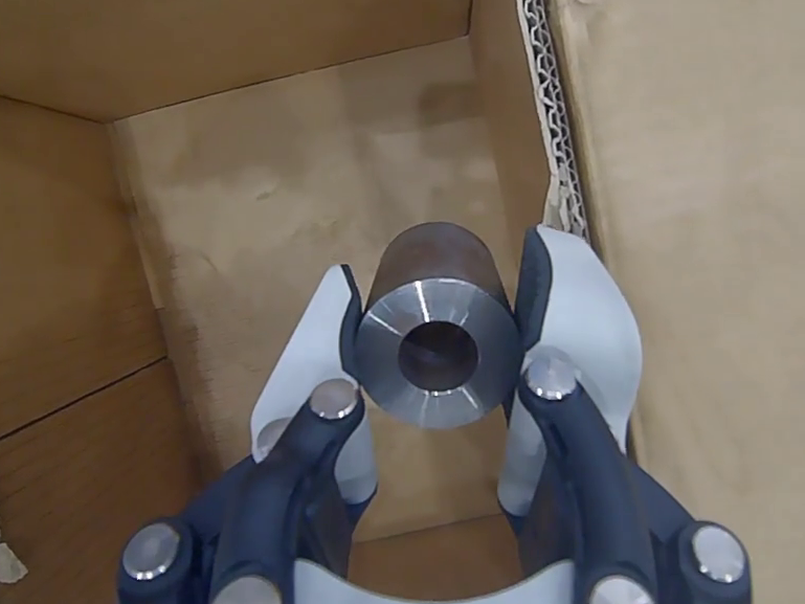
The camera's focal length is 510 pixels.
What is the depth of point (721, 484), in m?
0.141
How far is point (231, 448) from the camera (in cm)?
31.3
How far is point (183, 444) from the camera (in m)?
0.302
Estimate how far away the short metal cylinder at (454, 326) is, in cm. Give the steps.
True span ≈ 3.2 cm
Edge pixels: (359, 326), (516, 326)
Span in the image = 516 − 359 = 157 px
Distance = focal length × true span / span in the image = 510 × 3.2 / 157 = 10.4 cm
